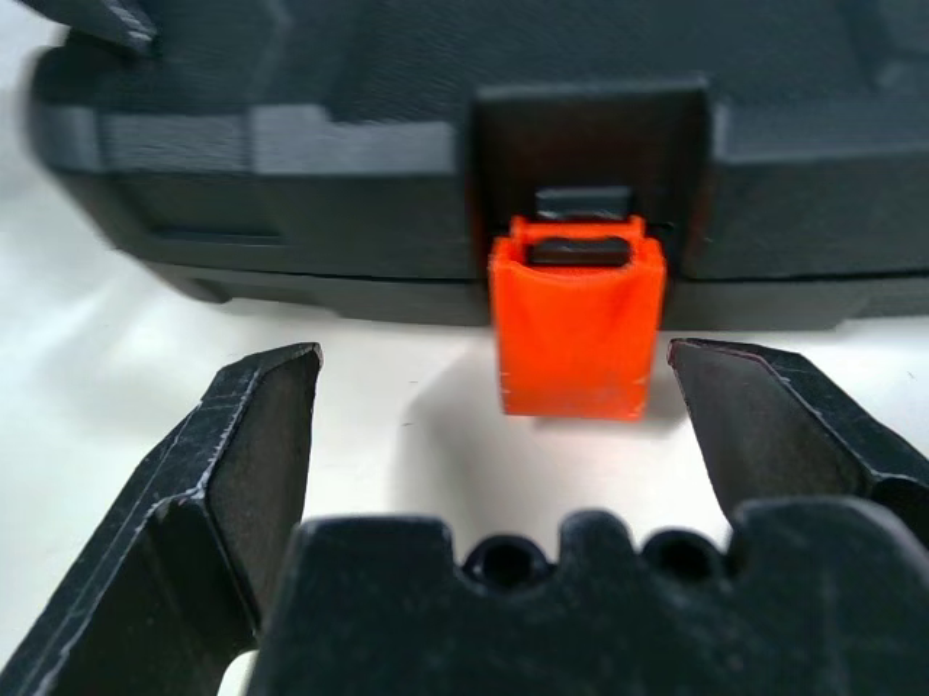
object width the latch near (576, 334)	29 millimetres
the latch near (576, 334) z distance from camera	101 millimetres
